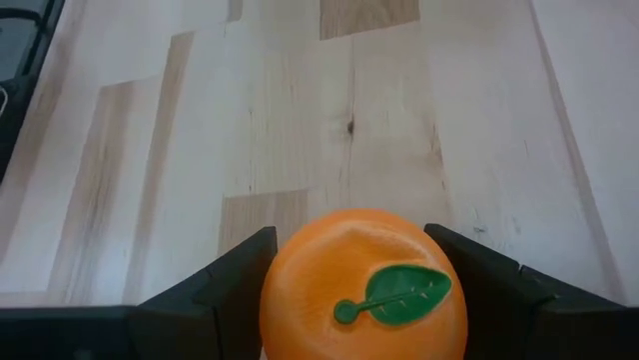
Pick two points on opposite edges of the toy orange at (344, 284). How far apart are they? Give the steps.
True size ≈ 4.5 cm
Opposite edges: (264, 284), (460, 284)
Size in pixels = 460 - 264 = 196 px
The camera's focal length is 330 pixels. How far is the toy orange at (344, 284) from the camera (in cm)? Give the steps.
Depth = focal length * true size / size in pixels = 330 * 4.5 / 196 = 7.6 cm
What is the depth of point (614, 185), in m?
0.10
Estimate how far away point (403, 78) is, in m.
0.13
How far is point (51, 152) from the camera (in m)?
0.17
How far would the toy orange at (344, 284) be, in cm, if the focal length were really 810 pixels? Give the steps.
Depth = focal length * true size / size in pixels = 810 * 4.5 / 196 = 18.6 cm
